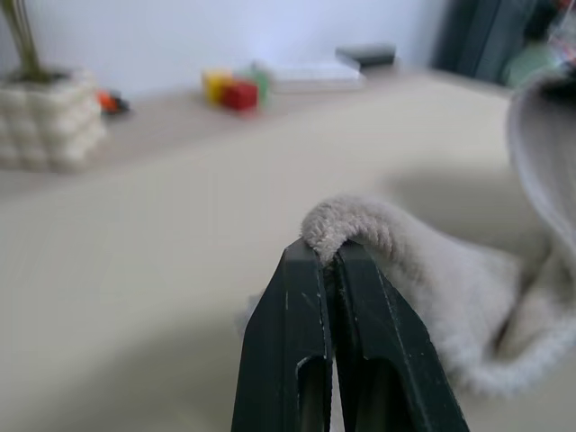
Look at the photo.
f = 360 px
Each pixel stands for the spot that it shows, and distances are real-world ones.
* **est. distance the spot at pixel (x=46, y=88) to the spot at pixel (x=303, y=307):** 37.5 cm
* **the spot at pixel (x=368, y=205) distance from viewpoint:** 9.3 cm
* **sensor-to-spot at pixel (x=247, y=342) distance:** 6.3 cm
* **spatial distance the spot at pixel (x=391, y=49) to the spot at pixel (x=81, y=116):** 69.1 cm
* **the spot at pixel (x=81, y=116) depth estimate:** 36.3 cm
